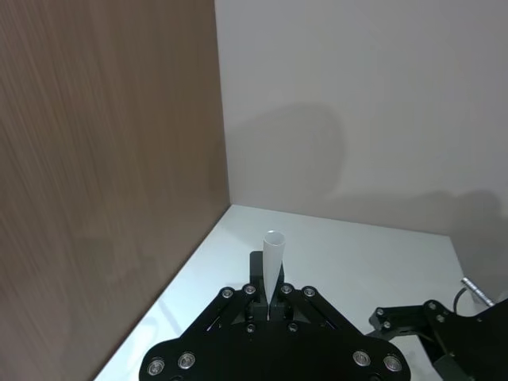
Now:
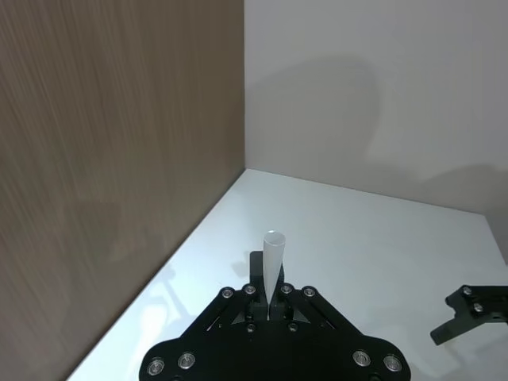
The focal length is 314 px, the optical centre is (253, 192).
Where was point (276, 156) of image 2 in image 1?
[258, 192]
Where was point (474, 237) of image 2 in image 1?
[438, 257]
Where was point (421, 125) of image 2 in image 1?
[382, 158]
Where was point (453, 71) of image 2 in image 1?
[403, 112]
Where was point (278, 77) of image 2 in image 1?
[254, 122]
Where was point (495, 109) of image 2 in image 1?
[443, 143]
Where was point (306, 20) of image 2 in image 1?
[274, 74]
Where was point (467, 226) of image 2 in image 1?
[432, 247]
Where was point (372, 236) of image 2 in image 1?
[347, 261]
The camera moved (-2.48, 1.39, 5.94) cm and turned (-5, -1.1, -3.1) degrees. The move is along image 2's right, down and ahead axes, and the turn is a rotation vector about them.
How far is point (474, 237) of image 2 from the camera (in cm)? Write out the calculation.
In image 1: (438, 257)
Lens distortion: small
Without the rotation = (438, 257) rotated by (5, 1.1, 3.1) degrees = (440, 239)
Parallax in x = 440 - 474 = -34 px
Pixels from centre = 440 - 253 = 187 px
Depth = (focal length · move right - pixels from centre · move ahead) / parallax = (314 · (-2.48) - 187 · 5.94) / (-34) = (-778.72 - 1110.78) / (-34) = -1889.5 / (-34) = 55.6 cm
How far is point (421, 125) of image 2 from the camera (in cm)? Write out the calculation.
In image 1: (382, 158)
Lens distortion: small
Without the rotation = (382, 158) rotated by (5, 1.1, 3.1) degrees = (393, 137)
Parallax in x = 393 - 421 = -28 px
Pixels from centre = 393 - 253 = 140 px
Depth = (focal length · move right - pixels from centre · move ahead) / parallax = (314 · (-2.48) - 140 · 5.94) / (-28) = (-778.72 - 831.6) / (-28) = -1610.32 / (-28) = 57.5 cm
